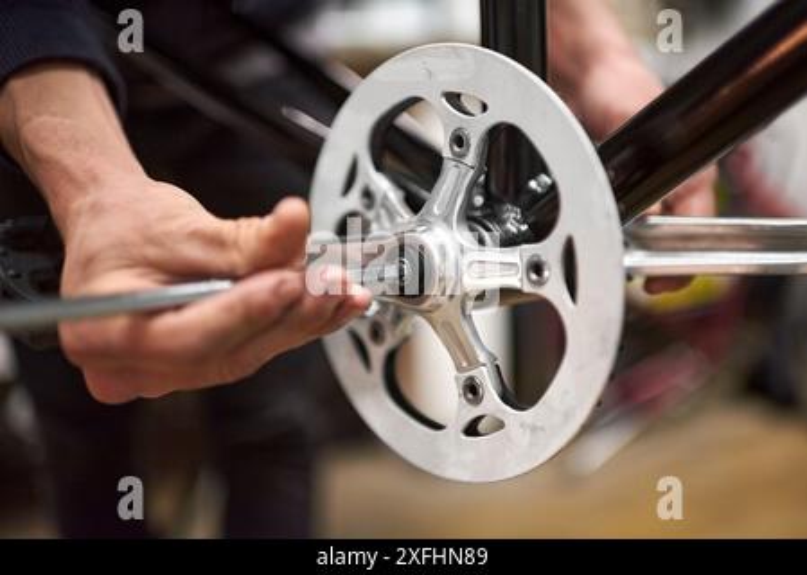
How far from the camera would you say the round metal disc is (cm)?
67.3
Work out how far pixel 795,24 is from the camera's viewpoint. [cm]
65.8
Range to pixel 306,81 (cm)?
89.2
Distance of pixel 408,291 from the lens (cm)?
71.6
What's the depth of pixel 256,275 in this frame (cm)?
60.5
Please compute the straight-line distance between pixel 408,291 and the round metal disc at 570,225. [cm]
8.5
